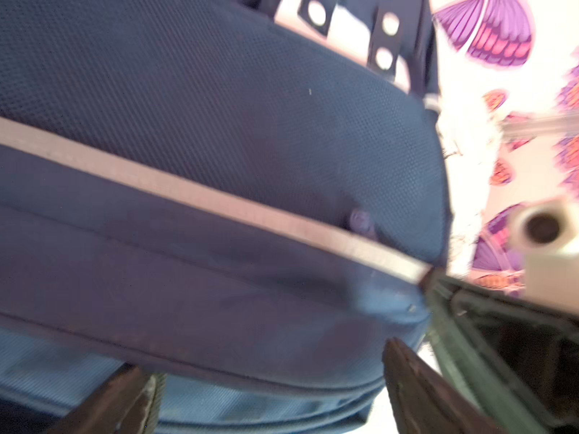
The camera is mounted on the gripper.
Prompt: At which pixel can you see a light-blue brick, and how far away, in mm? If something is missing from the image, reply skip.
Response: skip

